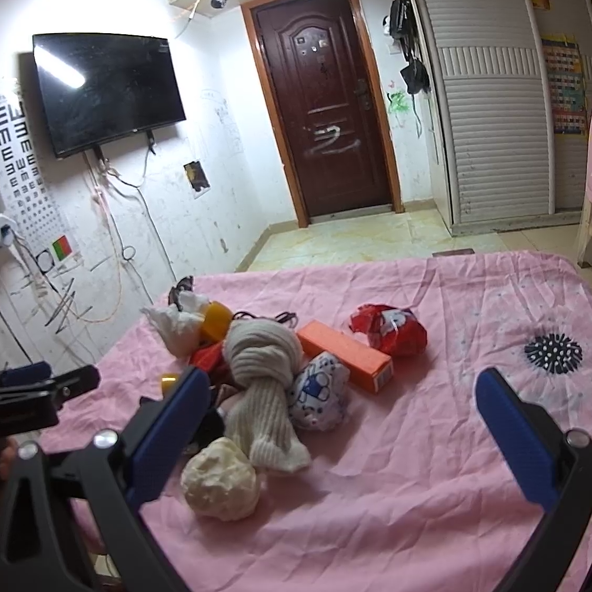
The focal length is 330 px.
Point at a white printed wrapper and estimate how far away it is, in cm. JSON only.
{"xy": [318, 391], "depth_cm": 21.1}
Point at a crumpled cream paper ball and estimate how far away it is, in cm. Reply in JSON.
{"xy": [220, 483], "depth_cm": 15.5}
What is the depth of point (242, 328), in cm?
23.3
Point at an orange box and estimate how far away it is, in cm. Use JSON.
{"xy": [344, 354], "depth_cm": 25.2}
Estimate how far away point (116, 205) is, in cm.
111.8
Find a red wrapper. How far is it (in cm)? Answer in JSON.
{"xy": [389, 322], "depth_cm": 26.6}
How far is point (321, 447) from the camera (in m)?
0.21
